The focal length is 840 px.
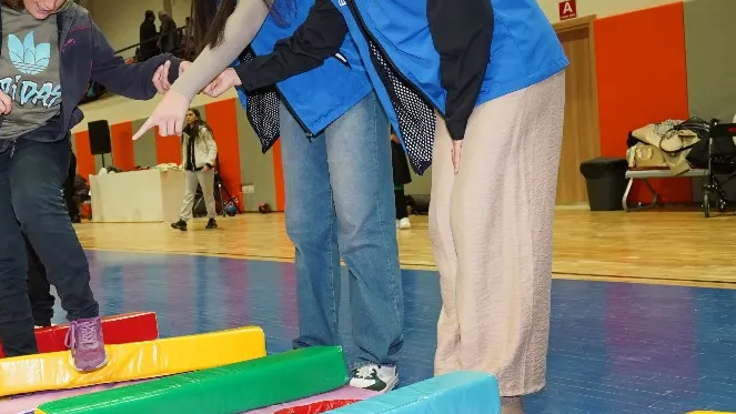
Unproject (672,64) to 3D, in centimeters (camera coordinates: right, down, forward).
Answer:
(308, -149, 991)

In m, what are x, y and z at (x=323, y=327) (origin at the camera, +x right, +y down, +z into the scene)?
(-0.14, 0.36, 2.53)

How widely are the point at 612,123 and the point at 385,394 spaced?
928cm

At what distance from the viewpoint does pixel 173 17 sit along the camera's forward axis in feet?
56.5

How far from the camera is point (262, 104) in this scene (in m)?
2.60

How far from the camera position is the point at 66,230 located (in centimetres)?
245

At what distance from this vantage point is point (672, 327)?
3.15 metres

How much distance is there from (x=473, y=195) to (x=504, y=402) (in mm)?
496

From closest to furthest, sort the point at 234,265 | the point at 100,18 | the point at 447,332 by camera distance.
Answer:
the point at 447,332, the point at 234,265, the point at 100,18

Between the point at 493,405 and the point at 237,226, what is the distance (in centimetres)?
903

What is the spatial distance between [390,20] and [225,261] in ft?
14.8

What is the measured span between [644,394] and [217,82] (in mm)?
1369

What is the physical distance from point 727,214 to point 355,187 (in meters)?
6.60

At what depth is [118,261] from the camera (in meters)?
7.13

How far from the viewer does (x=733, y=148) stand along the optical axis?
323 inches

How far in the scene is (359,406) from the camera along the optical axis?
1686mm

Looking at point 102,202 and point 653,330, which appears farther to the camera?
point 102,202

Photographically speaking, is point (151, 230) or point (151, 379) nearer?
point (151, 379)

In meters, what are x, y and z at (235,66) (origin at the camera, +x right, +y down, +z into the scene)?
(-0.38, -0.40, 2.34)

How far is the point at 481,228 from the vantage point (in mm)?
2058

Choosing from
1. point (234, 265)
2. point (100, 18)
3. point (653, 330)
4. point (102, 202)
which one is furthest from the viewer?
point (100, 18)

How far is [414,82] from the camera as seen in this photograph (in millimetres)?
2117

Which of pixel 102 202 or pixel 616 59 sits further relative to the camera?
pixel 102 202
